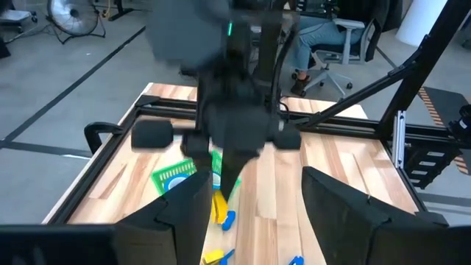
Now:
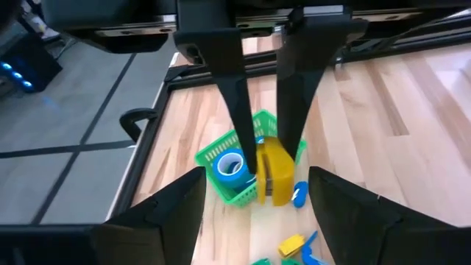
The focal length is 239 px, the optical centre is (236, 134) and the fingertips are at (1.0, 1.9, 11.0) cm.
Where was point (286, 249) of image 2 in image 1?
[208, 259]
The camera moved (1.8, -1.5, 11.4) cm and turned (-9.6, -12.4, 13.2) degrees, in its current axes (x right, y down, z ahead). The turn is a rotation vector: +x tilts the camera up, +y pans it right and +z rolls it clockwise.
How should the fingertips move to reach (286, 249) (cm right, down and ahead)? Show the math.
Same point in image 1: (208, 259)
Lens distortion: small
Corrected for the turn = (208, 259) rotated by (9.6, 12.4, -13.2) degrees = (283, 210)
Shift in y = 210 - 249 = -39 px
Pixels from centre = 210 - 134 = 76 px
Depth = (focal length · move down - pixels from centre · move ahead) / shift = (239 · (-1.5) - 76 · 11.4) / (-39) = (-358.5 - 866.4) / (-39) = -1224.9 / (-39) = 31.4 cm
Right of the camera = (x - centre x) · depth / focal length = (286 - 236) · 31.4 / 239 = 6.6 cm
Down from the camera = (y - centre y) · depth / focal length = (249 - 134) · 31.4 / 239 = 15.1 cm
From the fingertips = (right, down, depth) - fingertips = (6.6, 15.1, 31.4) - (1.0, 1.9, 11.0) = (5.6, 13.2, 20.4) cm
Between the fingers? no
